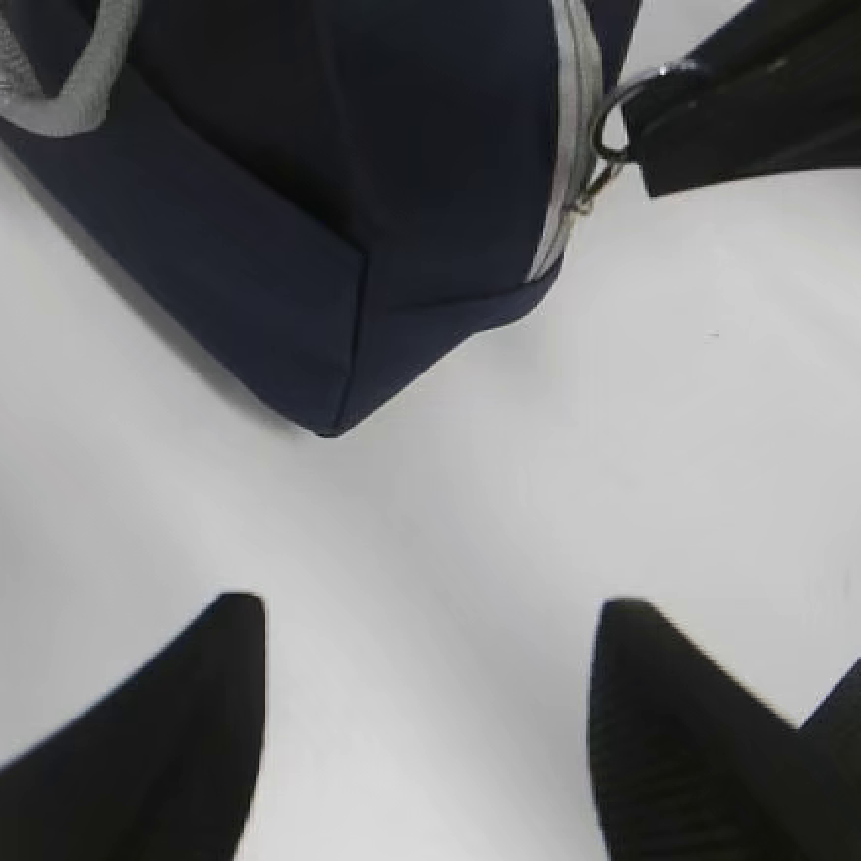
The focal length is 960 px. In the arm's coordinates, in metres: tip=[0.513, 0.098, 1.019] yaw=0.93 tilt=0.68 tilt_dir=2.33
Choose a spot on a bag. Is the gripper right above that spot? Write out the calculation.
Bag: at (284, 172)
Going straight down, the gripper lands at: (334, 733)
Error right in the picture ≈ -0.027 m
Error up in the picture ≈ 0.138 m
Picture right, in the arm's axes = (cos(yaw), sin(yaw)) = (cos(0.93), sin(0.93)) = (0.598, 0.802)
Picture up, in the arm's axes = (-sin(yaw), cos(yaw)) = (-0.802, 0.598)
Move = error right × picture right + error up × picture up = -0.027 × (0.598, 0.802) + 0.138 × (-0.802, 0.598) = (-0.127, 0.061) m
Goal = tip + move = (0.513, 0.098) + (-0.127, 0.061) = (0.386, 0.159) m
Length of the move = √((-0.127)² + 0.061²) = 0.141 m
Lined up (within 0.02 m)? 0.141 ≥ 0.02, so no
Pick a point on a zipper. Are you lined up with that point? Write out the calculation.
Zipper: at (580, 77)
Going straight down, the gripper lands at: (334, 733)
Error right in the picture ≈ 0.040 m
Error up in the picture ≈ 0.145 m
Picture right, in the arm's axes = (cos(yaw), sin(yaw)) = (cos(0.93), sin(0.93)) = (0.598, 0.802)
Picture up, in the arm's axes = (-sin(yaw), cos(yaw)) = (-0.802, 0.598)
Move = error right × picture right + error up × picture up = 0.040 × (0.598, 0.802) + 0.145 × (-0.802, 0.598) = (-0.092, 0.119) m
Goal = tip + move = (0.513, 0.098) + (-0.092, 0.119) = (0.421, 0.217) m
Length of the move = √((-0.092)² + 0.119²) = 0.150 m
Lined up (within 0.02 m)? 0.150 ≥ 0.02, so no
